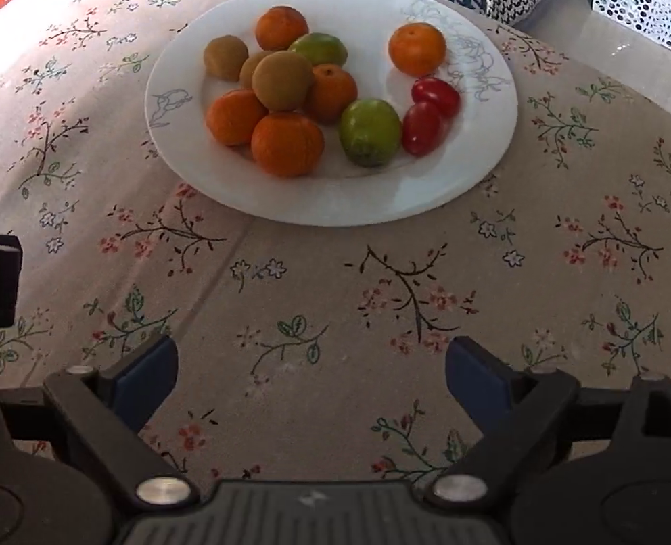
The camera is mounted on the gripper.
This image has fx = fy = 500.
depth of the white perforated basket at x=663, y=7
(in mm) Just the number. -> 828
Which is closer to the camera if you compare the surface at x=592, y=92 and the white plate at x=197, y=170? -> white plate at x=197, y=170
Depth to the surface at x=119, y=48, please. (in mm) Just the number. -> 298
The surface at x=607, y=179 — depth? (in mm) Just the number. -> 246
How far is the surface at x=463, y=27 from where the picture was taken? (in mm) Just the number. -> 282
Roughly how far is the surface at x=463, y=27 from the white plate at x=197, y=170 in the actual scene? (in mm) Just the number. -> 189
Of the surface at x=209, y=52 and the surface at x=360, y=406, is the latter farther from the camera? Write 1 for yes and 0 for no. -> 0
